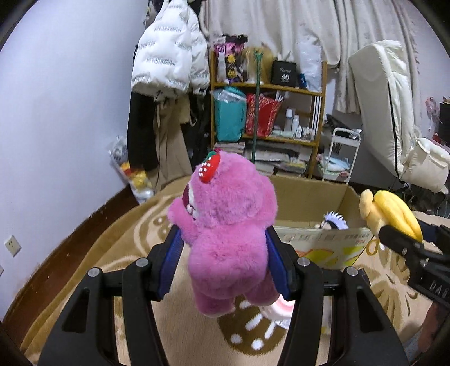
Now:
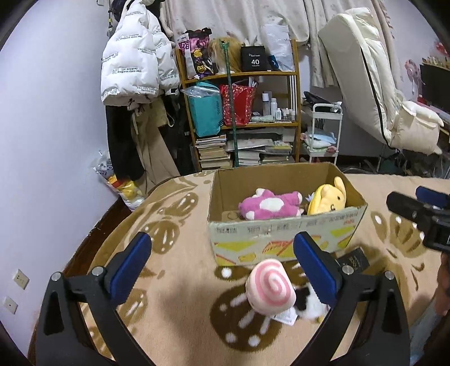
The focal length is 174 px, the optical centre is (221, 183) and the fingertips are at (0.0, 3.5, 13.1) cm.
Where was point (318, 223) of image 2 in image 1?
[335, 239]
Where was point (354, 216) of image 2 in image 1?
[365, 237]
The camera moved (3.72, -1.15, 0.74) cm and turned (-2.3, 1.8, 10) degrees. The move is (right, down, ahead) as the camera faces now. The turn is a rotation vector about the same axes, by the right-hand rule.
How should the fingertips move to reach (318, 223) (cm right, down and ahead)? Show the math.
Same point in image 1: (335, 239)
Lens distortion: too large to triangulate
Depth ≈ 20.2 cm
Right of the camera ≈ 12.9 cm
Down from the camera ≈ 5.3 cm
From the fingertips = (right, down, depth) − fingertips = (12.9, 5.3, 20.2) − (0.0, 3.5, 13.1) = (12.9, 1.8, 7.1) cm
If I closed now, would that point be between the fingertips? no
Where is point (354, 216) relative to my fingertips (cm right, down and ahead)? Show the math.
Same point in image 1: (365, 237)
Lens distortion: too large to triangulate
Depth ≈ 19.8 cm
Right of the camera ≈ 19.5 cm
Down from the camera ≈ 4.8 cm
From the fingertips = (right, down, depth) − fingertips = (19.5, 4.8, 19.8) − (0.0, 3.5, 13.1) = (19.5, 1.3, 6.7) cm
If I closed now, would that point be between the fingertips? no
